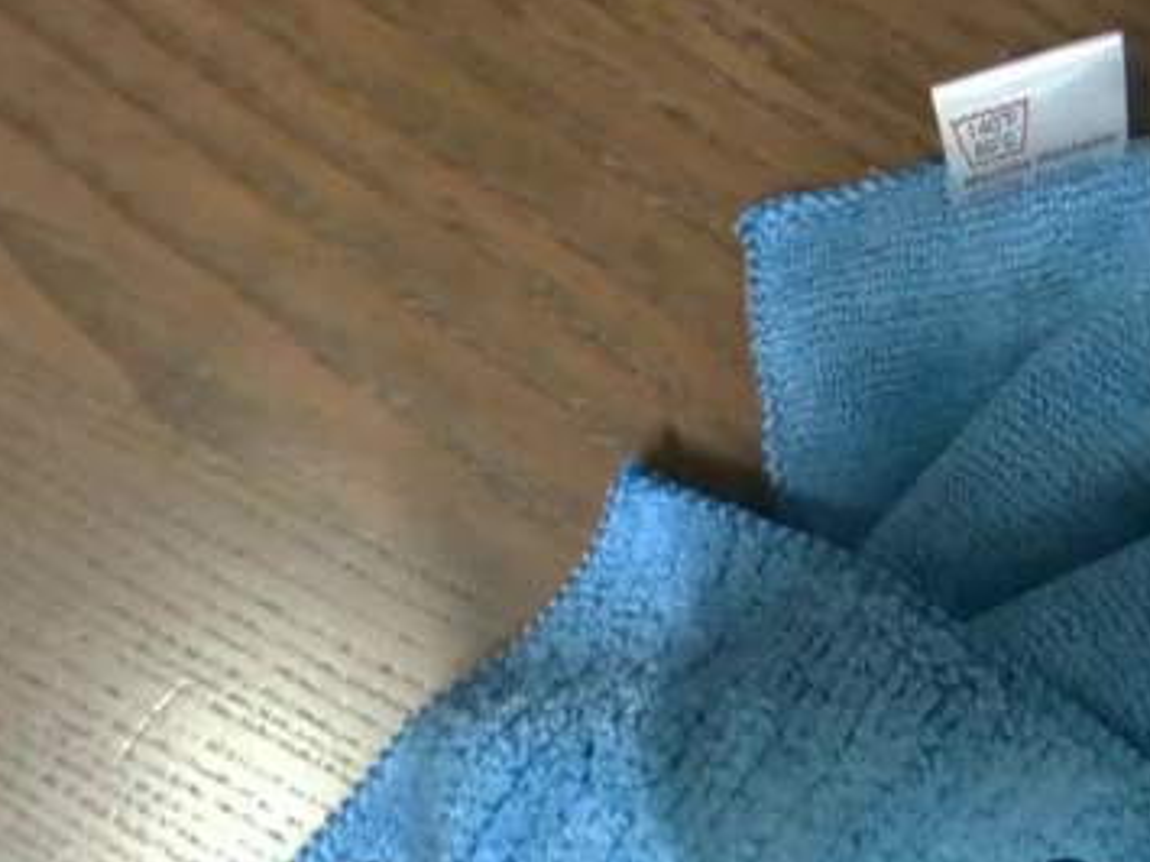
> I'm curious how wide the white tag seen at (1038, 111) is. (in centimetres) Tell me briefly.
Edge to edge, the white tag seen at (1038, 111) spans 1.5 cm.
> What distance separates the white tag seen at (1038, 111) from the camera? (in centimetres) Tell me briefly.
The camera is separated from the white tag seen at (1038, 111) by 14.5 cm.
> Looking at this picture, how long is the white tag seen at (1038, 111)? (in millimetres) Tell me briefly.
A ruler laid along the white tag seen at (1038, 111) would read about 26 mm.
